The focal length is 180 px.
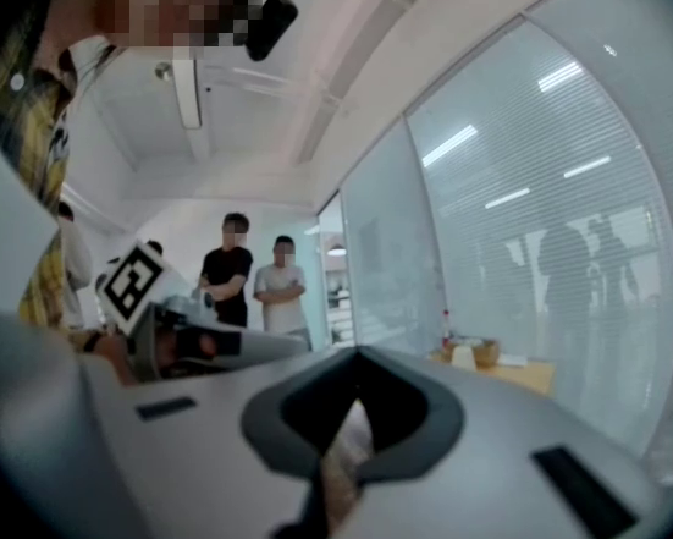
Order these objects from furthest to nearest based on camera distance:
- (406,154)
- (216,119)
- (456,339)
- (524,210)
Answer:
1. (216,119)
2. (406,154)
3. (456,339)
4. (524,210)

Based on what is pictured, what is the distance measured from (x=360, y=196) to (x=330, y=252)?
4.530 ft

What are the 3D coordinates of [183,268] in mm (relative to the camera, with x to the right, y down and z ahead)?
(-1983, 4, 2063)

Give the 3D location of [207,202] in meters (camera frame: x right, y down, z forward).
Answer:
(-1.897, -0.946, 2.326)

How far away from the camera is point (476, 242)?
745 millimetres

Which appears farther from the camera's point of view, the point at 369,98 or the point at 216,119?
the point at 216,119

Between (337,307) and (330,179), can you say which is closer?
(330,179)

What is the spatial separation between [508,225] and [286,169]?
3302 mm

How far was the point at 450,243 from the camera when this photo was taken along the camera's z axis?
2.912 feet

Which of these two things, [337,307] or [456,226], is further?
[337,307]

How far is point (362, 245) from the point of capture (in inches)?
68.09

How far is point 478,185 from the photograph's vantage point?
704 mm

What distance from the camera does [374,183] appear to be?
1.51m

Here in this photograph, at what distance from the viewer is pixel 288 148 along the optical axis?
2.77m

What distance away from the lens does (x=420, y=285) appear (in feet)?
3.57

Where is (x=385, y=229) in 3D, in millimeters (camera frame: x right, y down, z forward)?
(385, -320, 1403)

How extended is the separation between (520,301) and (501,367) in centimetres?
29.0

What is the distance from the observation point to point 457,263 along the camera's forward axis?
0.85m

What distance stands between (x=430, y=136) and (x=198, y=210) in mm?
2890

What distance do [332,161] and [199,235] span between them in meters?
2.06

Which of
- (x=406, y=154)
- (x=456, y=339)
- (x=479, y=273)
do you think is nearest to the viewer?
(x=479, y=273)

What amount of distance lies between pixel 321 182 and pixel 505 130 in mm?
2440

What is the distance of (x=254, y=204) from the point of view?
2.60m
